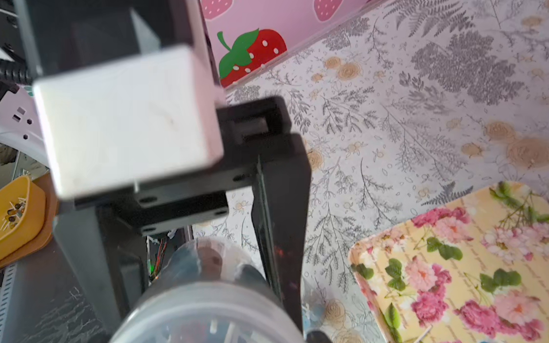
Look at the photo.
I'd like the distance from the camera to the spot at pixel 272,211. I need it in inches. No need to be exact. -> ~5 inches.
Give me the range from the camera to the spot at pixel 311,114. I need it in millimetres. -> ~623 millimetres.
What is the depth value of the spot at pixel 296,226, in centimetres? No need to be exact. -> ~12 centimetres.
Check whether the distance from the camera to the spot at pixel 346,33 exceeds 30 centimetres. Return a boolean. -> True
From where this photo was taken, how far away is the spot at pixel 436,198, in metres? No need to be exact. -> ~0.48 metres.
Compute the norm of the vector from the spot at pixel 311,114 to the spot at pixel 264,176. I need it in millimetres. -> ~526 millimetres.
